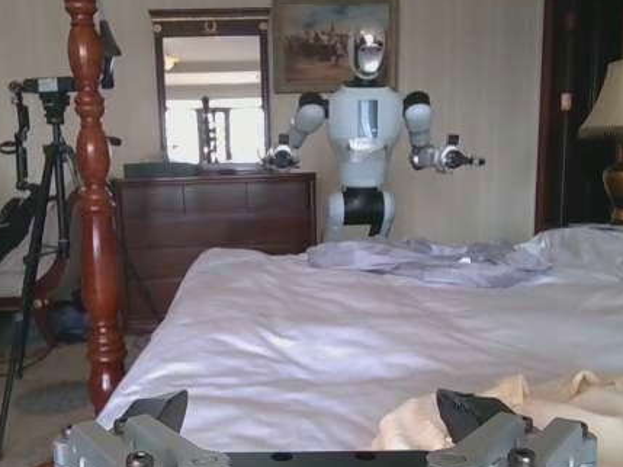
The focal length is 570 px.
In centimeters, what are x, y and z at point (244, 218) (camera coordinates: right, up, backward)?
(-39.0, 8.2, -333.1)

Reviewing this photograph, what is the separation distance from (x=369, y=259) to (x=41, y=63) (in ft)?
9.779

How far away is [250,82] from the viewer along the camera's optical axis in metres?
3.670

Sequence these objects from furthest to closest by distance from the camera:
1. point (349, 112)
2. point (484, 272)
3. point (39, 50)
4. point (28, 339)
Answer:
point (39, 50), point (28, 339), point (349, 112), point (484, 272)

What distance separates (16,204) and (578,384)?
3557 mm

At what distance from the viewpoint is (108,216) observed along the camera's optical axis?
1.410 metres

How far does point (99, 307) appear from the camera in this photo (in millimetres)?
1414

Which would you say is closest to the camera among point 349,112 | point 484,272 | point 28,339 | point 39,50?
point 484,272

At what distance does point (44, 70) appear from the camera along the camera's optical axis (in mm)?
3593

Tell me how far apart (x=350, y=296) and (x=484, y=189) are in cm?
302.9

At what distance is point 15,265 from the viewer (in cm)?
307.4

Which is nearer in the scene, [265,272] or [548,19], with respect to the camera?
[265,272]

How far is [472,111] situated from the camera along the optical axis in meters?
3.899

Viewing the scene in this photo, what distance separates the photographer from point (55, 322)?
10.422 ft

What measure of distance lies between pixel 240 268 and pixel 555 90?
303.6cm

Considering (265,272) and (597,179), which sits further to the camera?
(597,179)

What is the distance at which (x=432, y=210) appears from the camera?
12.929 ft

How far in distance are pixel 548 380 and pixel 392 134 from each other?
5.267ft

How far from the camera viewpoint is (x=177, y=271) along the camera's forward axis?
3290mm

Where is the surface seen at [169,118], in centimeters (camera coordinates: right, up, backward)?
(-90.0, 72.2, -362.1)

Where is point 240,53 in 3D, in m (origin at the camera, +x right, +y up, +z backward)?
(-0.449, 1.126, -3.644)

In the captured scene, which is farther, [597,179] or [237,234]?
[597,179]

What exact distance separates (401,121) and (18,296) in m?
2.161
